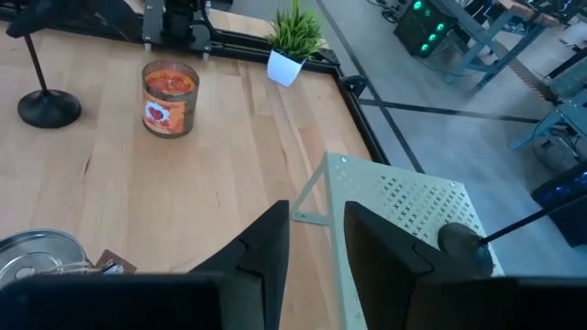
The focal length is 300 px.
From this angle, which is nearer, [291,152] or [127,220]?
[127,220]

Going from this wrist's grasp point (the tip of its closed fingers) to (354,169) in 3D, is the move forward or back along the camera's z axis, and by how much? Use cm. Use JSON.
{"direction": "forward", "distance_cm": 25.0}

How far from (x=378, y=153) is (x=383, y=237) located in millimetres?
540

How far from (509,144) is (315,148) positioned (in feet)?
9.636

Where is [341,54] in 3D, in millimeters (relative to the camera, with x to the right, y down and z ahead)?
(449, -982, 2673)

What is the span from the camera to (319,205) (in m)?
0.481

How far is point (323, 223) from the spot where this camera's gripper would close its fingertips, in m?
0.360

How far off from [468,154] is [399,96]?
28.54 inches

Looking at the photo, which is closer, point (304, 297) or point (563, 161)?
point (304, 297)

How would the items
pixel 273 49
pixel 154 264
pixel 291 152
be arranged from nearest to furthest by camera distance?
pixel 154 264
pixel 291 152
pixel 273 49

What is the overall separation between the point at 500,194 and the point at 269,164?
2.325 m

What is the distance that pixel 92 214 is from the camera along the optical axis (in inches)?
13.89

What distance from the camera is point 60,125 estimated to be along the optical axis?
1.318ft

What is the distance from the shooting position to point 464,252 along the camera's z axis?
0.323 m

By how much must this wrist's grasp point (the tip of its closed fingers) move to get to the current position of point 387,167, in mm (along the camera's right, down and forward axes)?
(113, -14, 274)

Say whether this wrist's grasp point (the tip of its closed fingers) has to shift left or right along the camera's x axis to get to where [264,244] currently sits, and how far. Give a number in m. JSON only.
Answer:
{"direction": "left", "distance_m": 0.017}

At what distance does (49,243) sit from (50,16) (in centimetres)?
24.0

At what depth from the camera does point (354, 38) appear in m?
2.975

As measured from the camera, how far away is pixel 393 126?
224.7 cm

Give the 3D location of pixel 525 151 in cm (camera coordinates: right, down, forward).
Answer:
(217.1, -11.1, 274.5)

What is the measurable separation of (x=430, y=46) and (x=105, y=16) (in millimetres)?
3538

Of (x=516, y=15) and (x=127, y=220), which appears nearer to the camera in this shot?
(x=127, y=220)

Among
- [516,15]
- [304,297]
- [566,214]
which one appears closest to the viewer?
[304,297]

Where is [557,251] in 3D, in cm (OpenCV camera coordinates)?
(180.4, 59.8, 200.6)

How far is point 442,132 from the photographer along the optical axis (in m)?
2.443

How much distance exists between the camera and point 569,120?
2.337 meters

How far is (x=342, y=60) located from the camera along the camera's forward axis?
2608 mm
